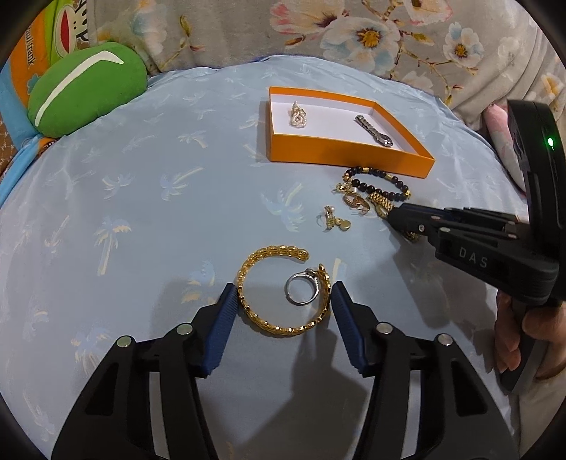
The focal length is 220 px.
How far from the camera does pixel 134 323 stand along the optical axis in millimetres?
103

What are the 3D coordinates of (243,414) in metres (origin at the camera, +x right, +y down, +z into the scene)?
(-0.021, 0.097, 0.082)

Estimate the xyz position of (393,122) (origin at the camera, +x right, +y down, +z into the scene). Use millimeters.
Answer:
(186, -181, 300)

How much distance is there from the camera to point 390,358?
0.057 meters

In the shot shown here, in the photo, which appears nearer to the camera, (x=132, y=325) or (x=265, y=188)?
(x=132, y=325)

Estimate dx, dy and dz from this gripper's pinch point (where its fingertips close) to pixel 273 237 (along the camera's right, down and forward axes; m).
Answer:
(-0.006, -0.029, 0.026)

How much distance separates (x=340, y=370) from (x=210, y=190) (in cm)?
17.0

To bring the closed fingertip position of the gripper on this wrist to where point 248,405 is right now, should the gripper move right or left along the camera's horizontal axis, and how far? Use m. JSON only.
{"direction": "left", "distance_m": 0.018}

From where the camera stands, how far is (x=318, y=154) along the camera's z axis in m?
0.213

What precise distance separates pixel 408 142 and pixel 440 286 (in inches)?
8.84

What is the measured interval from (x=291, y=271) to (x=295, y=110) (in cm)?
26.4

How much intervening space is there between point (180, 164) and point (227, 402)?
8.48 inches

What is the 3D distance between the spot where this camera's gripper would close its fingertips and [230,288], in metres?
0.033

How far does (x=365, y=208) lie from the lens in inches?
7.27

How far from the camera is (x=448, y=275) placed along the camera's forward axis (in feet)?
0.484

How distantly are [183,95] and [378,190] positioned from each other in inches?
15.66

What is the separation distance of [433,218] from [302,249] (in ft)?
0.325

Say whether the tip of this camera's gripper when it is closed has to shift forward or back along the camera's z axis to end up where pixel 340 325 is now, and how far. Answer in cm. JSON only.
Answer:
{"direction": "back", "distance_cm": 3.3}

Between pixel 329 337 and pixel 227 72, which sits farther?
pixel 227 72

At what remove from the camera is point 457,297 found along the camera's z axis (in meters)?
0.133

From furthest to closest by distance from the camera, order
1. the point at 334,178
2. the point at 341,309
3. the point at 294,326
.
the point at 334,178 → the point at 294,326 → the point at 341,309

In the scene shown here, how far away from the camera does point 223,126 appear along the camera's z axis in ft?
0.873

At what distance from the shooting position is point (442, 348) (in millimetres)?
55

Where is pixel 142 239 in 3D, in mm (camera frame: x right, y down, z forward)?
(-108, 8, 142)

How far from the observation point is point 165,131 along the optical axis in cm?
25.4

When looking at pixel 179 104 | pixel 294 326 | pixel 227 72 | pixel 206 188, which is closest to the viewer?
pixel 294 326

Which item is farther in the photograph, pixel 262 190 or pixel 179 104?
pixel 179 104
